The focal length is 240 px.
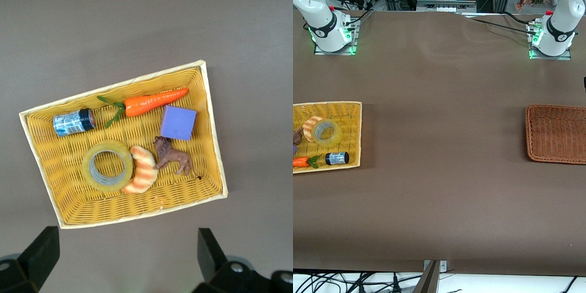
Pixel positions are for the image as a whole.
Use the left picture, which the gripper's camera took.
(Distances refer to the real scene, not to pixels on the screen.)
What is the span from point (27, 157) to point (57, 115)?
0.148 metres

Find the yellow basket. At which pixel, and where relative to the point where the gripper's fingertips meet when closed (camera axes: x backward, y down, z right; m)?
[132, 81], offset (-0.297, -0.186, -0.016)

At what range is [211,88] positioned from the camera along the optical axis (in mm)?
523

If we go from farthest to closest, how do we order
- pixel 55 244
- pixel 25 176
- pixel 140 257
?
pixel 140 257
pixel 25 176
pixel 55 244

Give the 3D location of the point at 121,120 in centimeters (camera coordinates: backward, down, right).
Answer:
(-54.3, -5.8, -5.7)

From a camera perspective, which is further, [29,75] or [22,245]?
[22,245]

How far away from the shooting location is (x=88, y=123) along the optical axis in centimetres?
50.1

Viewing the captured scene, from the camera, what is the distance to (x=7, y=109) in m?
0.548

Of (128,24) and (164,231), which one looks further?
(164,231)

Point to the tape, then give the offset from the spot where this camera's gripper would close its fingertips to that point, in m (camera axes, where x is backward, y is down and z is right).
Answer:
(107, 166), offset (-0.405, -0.013, -0.084)

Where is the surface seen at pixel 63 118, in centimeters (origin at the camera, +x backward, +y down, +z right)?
(-49.9, -6.0, -17.5)

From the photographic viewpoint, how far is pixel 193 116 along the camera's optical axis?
47.6 centimetres

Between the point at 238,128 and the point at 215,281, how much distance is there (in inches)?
19.30

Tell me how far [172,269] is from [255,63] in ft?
1.797

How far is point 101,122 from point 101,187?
14.7 cm

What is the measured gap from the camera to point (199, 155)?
0.549 metres

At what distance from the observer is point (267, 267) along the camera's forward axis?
2.009ft

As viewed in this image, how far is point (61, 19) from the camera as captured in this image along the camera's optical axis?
0.503 m

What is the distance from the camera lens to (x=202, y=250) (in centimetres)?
13.4
